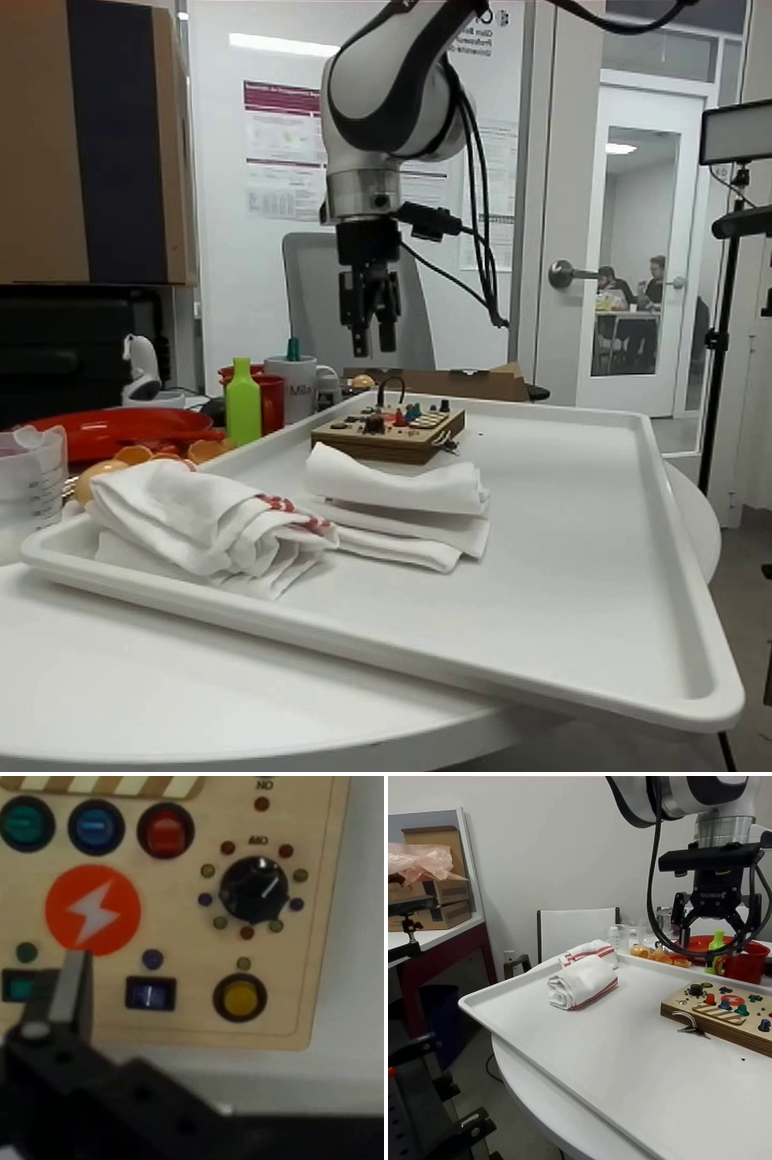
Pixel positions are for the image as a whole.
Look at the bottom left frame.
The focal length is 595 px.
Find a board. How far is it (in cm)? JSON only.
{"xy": [106, 856], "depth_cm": 23.8}
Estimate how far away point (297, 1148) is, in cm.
8.2
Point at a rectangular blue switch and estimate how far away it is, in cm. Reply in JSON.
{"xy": [151, 993], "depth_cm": 24.9}
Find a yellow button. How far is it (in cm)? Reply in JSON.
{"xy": [240, 999], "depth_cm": 24.6}
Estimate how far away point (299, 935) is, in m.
0.24
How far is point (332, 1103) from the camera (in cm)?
28.2
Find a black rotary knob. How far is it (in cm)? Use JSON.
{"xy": [255, 890], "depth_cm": 22.2}
